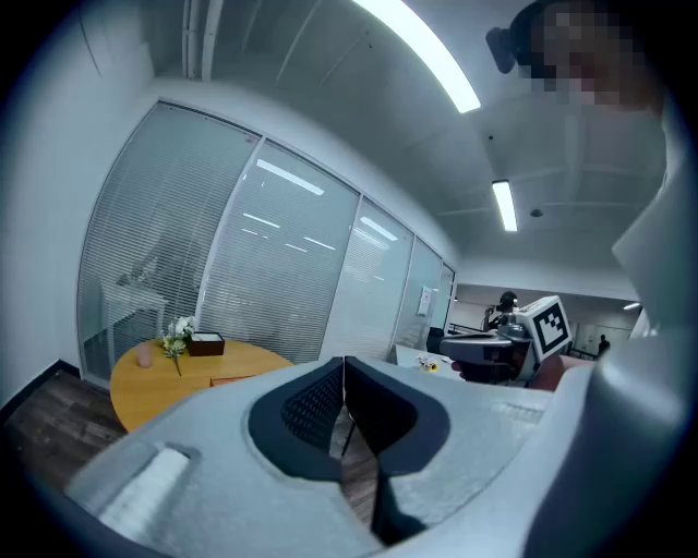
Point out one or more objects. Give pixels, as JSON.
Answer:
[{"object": "table", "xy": [152, 371]}]

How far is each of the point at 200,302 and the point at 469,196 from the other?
163.79 inches

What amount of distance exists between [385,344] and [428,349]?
1359 mm

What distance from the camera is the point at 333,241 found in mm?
1573

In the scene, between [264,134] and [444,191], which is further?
[444,191]

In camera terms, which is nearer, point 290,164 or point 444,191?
point 290,164

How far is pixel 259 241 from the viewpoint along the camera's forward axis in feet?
3.865

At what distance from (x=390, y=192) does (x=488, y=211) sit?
7.955 feet

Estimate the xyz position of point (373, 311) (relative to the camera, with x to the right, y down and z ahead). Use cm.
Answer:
(31.7, 41.4, 198.4)

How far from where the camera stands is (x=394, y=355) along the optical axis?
7.195ft

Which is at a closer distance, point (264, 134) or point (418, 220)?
point (264, 134)

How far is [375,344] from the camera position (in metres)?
2.072

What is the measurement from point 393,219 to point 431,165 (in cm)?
134.9

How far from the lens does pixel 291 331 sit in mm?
1397

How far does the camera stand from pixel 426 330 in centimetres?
296.4

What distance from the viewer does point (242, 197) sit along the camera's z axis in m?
1.063

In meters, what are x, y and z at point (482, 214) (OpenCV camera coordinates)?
(2.910, -1.371, 2.846)

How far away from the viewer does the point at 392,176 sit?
2.058 metres
